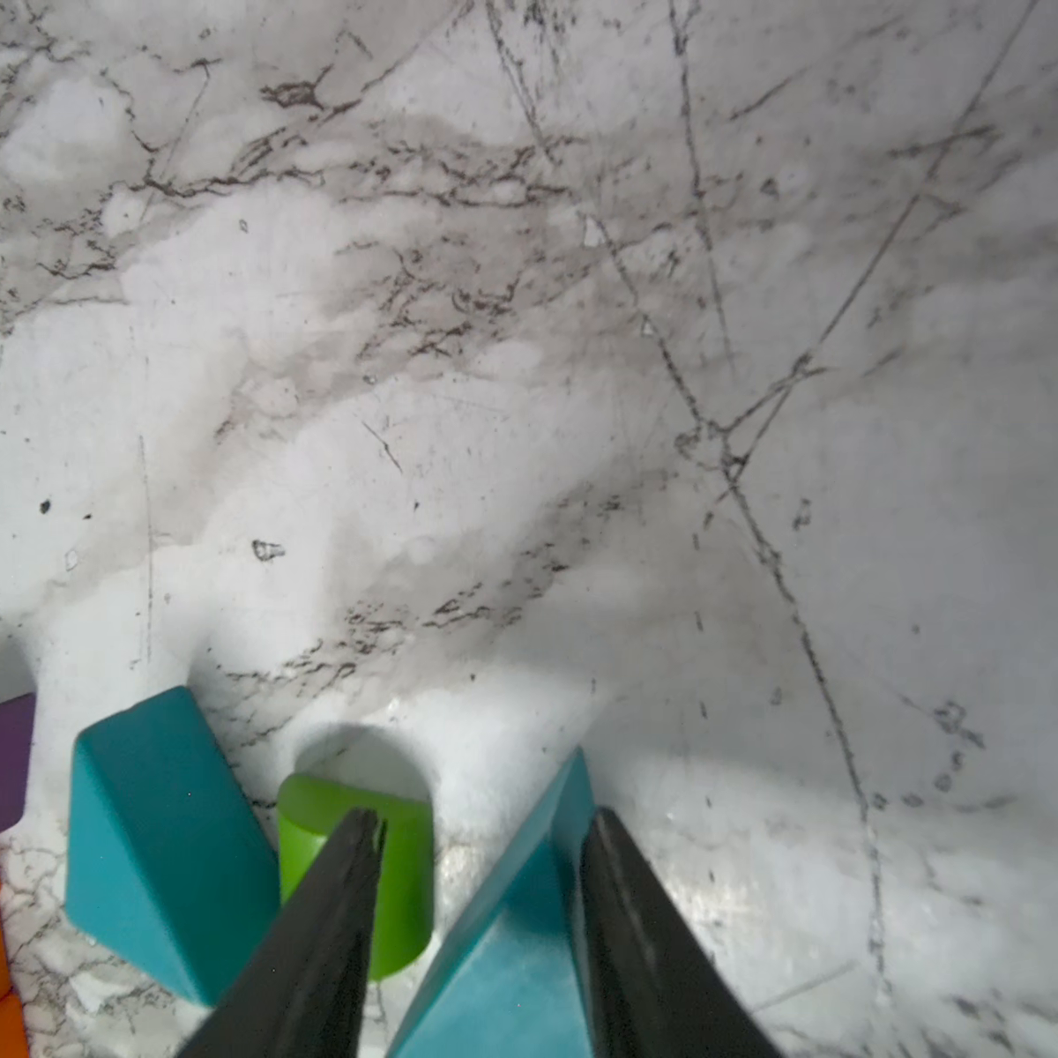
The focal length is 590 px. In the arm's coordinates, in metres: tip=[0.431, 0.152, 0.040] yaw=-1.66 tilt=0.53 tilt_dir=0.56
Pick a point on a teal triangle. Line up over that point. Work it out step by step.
Teal triangle: pixel (169, 853)
Where the gripper would land: (529, 778)
Error right in the picture ≈ -0.073 m
Error up in the picture ≈ -0.019 m
Picture right, in the arm's axes = (cos(yaw), sin(yaw)) = (cos(-1.66), sin(-1.66)) = (-0.089, -0.996)
Picture up, in the arm's axes = (-sin(yaw), cos(yaw)) = (0.996, -0.089)
Move = error right × picture right + error up × picture up = -0.073 × (-0.089, -0.996) + (-0.019) × (0.996, -0.089) = (-0.012, 0.074) m
Target = tip + move = (0.431, 0.152) + (-0.012, 0.074) = (0.419, 0.226) m
Length of the move = √((-0.012)² + 0.074²) = 0.075 m
Already lined up (within 0.02 m)? 0.075 ≥ 0.02, so no
